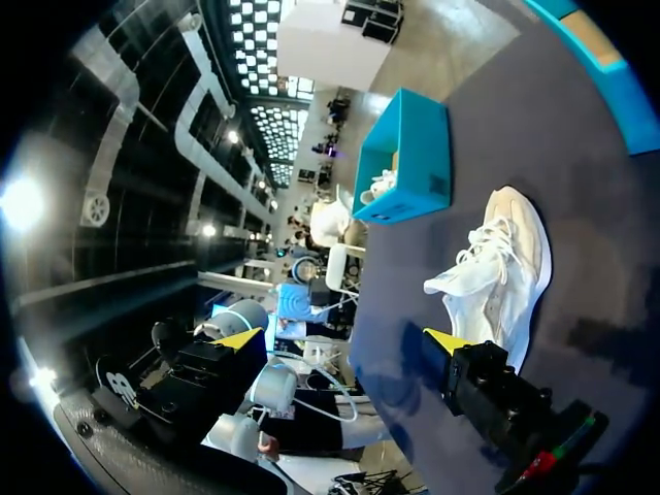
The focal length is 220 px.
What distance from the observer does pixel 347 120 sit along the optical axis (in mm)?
6203

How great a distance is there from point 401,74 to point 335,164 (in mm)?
4554

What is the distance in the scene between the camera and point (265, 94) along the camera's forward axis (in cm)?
557.9

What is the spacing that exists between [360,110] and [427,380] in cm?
626.5

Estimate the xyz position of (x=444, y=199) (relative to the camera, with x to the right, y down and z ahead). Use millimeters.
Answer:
(221, -119, 433)

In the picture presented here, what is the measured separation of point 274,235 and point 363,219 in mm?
7166

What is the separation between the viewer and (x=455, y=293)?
0.185m

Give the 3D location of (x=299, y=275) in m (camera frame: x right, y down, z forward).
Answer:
(-0.713, 0.353, 3.373)

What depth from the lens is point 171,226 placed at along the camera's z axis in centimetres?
438.0

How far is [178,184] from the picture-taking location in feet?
14.201

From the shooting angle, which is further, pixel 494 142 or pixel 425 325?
pixel 425 325

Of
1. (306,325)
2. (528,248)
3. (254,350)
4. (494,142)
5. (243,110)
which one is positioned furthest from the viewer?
(243,110)

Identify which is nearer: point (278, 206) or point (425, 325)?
point (425, 325)

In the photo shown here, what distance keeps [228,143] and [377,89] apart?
17.346ft

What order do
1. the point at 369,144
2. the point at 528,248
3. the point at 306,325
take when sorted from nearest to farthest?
the point at 528,248 < the point at 369,144 < the point at 306,325

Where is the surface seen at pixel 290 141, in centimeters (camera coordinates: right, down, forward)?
(-202.4, -416.4, 714.4)

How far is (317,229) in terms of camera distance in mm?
2458

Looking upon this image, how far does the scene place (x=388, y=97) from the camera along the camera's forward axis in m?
3.194

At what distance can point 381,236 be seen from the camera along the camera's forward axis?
841 mm

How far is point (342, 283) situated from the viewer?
82.36 inches

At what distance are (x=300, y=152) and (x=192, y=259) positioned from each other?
5.154 meters

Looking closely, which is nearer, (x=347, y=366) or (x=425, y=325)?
(x=425, y=325)

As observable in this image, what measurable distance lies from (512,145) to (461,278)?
279mm
